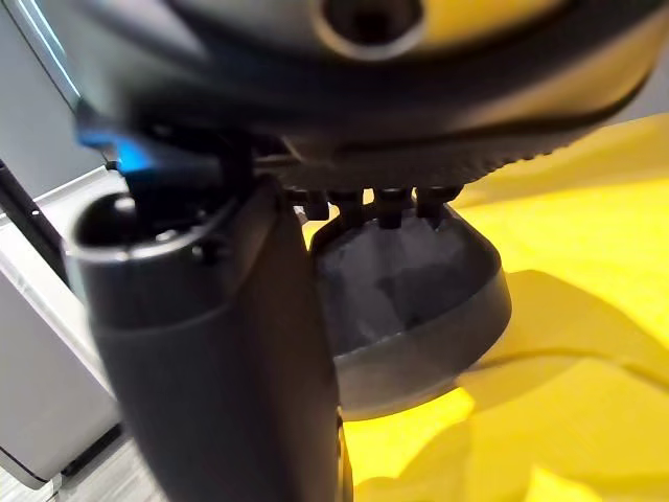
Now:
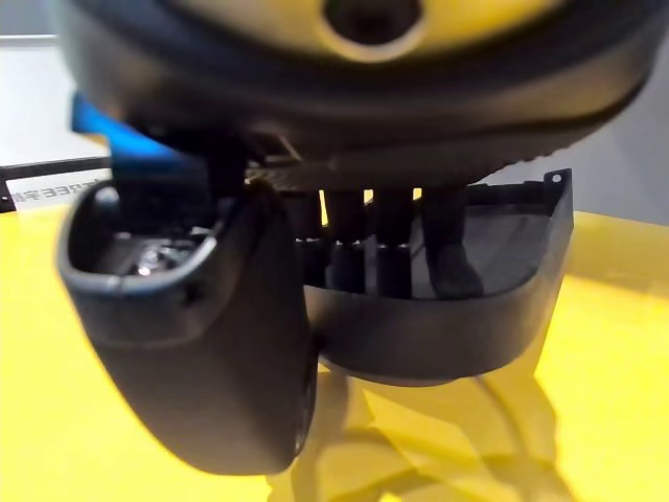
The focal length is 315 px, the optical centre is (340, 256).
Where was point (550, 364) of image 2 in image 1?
out of view
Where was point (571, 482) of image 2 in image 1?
out of view
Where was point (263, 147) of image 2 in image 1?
on the gripper
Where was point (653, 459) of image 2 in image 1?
out of view
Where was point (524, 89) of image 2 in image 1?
on the gripper
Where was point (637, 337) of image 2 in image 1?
out of view
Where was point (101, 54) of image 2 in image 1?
on the gripper
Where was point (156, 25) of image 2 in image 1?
on the gripper
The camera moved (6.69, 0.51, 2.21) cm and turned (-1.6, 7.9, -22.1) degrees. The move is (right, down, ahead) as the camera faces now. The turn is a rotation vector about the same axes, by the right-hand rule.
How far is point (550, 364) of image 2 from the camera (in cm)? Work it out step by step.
In image 1: out of view, so can't triangulate
Estimated depth: about 15.4 cm
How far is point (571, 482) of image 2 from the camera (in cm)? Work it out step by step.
In image 1: out of view, so can't triangulate
Estimated depth: about 10.6 cm
